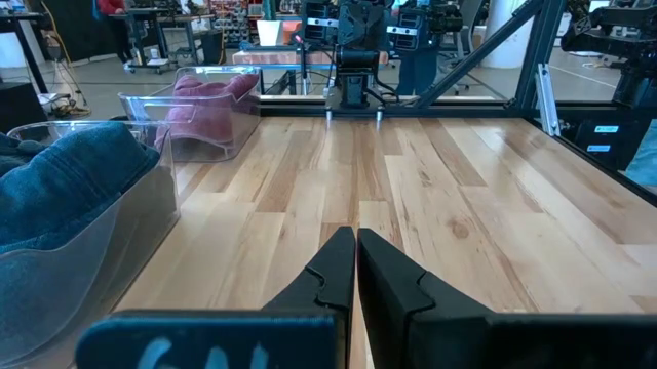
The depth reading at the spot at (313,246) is 346 mm.
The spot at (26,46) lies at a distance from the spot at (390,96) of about 4154 mm.
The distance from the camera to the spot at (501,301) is 278 mm.
